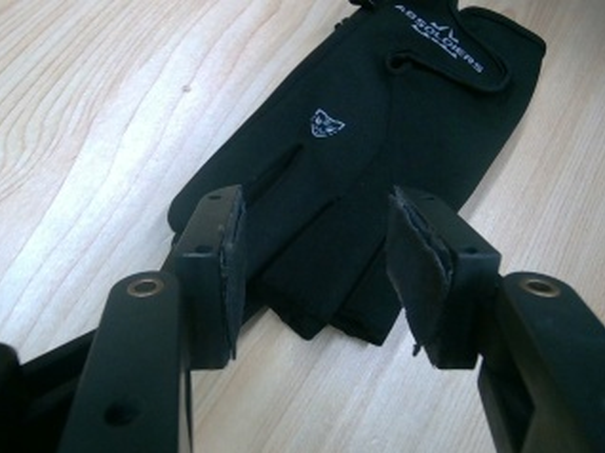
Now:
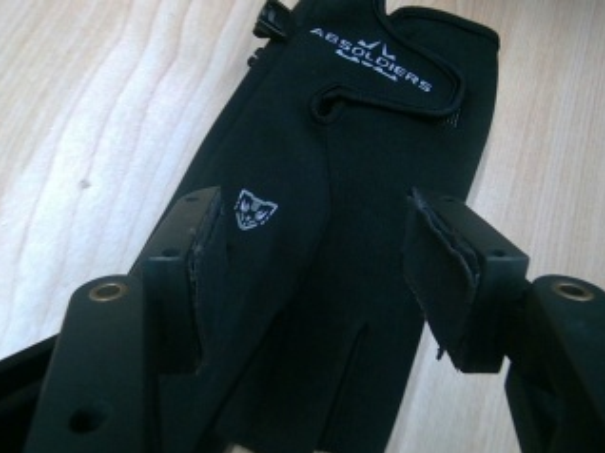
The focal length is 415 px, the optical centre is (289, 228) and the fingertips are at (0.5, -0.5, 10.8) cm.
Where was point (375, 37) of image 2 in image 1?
[445, 22]
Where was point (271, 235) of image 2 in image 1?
[335, 145]
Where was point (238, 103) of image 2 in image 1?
[327, 47]
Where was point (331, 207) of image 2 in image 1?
[384, 139]
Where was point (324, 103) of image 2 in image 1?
[395, 60]
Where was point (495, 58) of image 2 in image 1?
[540, 62]
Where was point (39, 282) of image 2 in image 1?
[136, 153]
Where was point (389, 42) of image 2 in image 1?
[455, 29]
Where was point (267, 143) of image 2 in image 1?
[345, 79]
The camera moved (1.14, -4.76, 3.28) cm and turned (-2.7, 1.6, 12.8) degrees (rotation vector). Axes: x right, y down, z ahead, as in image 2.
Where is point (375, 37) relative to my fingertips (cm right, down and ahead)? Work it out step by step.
In image 1: (445, 22)
Lens distortion: small
Without the rotation = (445, 22) rotated by (2.7, -1.6, -12.8) degrees = (384, -30)
Disparity in y = -30 − 37 = -67 px
Pixels from centre = -30 − 228 = -258 px
Depth = (focal length × move down − pixels from centre × move ahead) / disparity = (415 × (-4.76) − (-258) × 3.28) / (-67) = (-1975.4 − (-846.24)) / (-67) = -1129.16 / (-67) = 16.9 cm
Right of the camera = (x − centre x) × depth / focal length = (375 − 289) × 16.9 / 415 = 3.5 cm
Down from the camera = (y − centre y) × depth / focal length = (37 − 228) × 16.9 / 415 = -7.8 cm
Offset = (right, down, depth) − fingertips = (3.5, -7.8, 16.9) − (0.5, -0.5, 10.8) = (3.0, -7.3, 6.1) cm
Would the fingertips close on that exact spot? no
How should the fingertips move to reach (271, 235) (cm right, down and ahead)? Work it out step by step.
In image 1: (335, 145)
Lens distortion: small
Without the rotation = (335, 145) rotated by (2.7, -1.6, -12.8) degrees = (302, 118)
Disparity in y = 118 − 235 = -117 px
Pixels from centre = 118 − 228 = -110 px
Depth = (focal length × move down − pixels from centre × move ahead) / disparity = (415 × (-4.76) − (-110) × 3.28) / (-117) = (-1975.4 − (-360.8)) / (-117) = -1614.6 / (-117) = 13.8 cm
Right of the camera = (x − centre x) × depth / focal length = (271 − 289) × 13.8 / 415 = -0.6 cm
Down from the camera = (y − centre y) × depth / focal length = (235 − 228) × 13.8 / 415 = 0.2 cm
Offset = (right, down, depth) − fingertips = (-0.6, 0.2, 13.8) − (0.5, -0.5, 10.8) = (-1.1, 0.7, 3.0) cm
Would the fingertips close on that exact spot? no
